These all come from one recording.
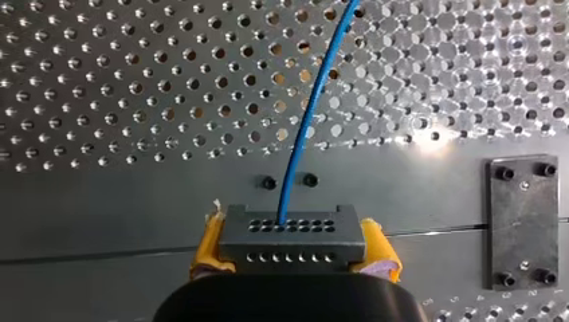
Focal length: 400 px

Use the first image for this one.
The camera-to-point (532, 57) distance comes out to 287 millimetres.
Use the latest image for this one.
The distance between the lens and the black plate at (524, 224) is 297 millimetres.
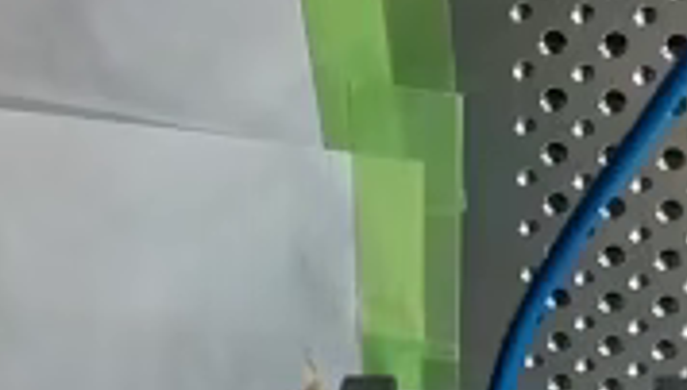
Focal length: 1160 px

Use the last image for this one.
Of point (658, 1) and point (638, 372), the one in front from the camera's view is point (658, 1).
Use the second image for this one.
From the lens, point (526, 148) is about 399 millimetres away.
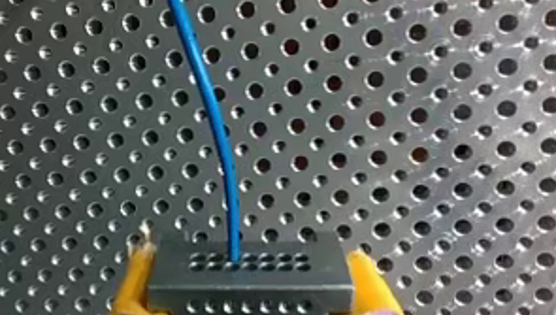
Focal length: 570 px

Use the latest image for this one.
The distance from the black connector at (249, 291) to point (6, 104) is 255 millimetres.
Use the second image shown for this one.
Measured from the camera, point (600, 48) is 373 millimetres away.
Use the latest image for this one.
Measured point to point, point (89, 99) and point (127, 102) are 21 millimetres apart.
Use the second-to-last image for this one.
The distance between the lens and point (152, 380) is 518 millimetres.
